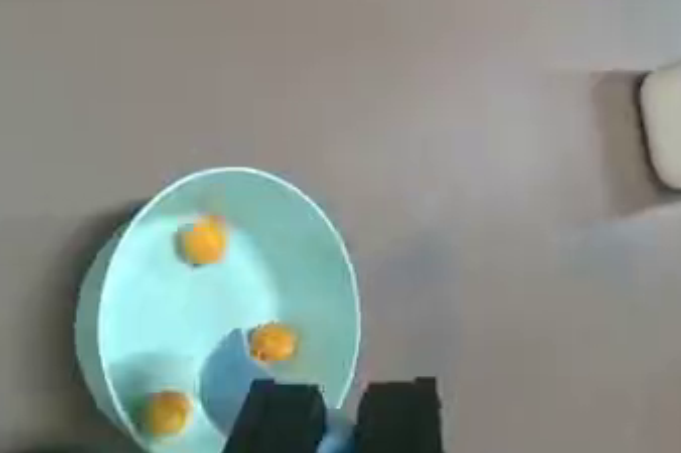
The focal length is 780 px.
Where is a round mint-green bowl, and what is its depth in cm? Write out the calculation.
Location: (156, 313)
Edges: (85, 380), (346, 250)
Span in pixels = sqrt((346 - 85)**2 + (380 - 250)**2) = 292 px
Real span ~ 11.9 cm
Distance = focal length * real span / span in pixels = 780 * 11.9 / 292 = 31.8 cm
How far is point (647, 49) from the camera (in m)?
0.72
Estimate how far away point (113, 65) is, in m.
0.33
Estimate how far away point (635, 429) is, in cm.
59.3
